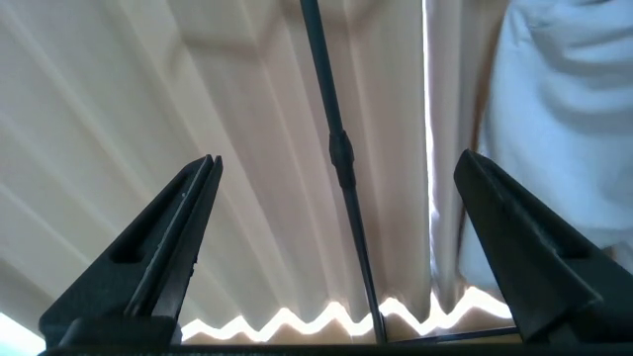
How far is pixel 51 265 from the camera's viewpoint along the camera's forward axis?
1.01 m

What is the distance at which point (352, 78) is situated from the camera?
0.64m

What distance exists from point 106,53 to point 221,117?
229mm

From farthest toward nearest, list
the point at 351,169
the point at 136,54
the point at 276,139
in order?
the point at 276,139 > the point at 136,54 > the point at 351,169

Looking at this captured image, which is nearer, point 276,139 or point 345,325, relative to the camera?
point 276,139

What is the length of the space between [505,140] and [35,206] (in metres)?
1.12

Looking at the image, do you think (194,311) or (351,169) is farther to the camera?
(194,311)

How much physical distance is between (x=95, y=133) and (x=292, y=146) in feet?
1.38

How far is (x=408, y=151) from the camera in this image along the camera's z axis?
0.71 meters

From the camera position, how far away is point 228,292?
43.11 inches

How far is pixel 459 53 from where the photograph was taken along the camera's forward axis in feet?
1.78

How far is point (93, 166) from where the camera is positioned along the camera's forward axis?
2.528ft

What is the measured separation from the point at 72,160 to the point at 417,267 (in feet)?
3.12

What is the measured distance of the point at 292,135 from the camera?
0.70 metres

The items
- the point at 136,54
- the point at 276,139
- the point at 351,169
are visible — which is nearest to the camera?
the point at 351,169

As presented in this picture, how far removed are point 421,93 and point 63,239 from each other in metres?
1.05

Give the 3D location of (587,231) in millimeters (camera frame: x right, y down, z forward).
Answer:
(487, 95, 560)

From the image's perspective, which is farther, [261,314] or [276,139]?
[261,314]

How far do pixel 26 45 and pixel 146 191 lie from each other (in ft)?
1.16

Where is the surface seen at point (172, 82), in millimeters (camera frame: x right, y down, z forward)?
(-266, -184, 625)

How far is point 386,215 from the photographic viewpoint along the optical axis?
881 millimetres

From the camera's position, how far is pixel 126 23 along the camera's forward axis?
0.56 meters

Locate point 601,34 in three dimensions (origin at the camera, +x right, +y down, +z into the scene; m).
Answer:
(0.385, -0.190, 0.424)
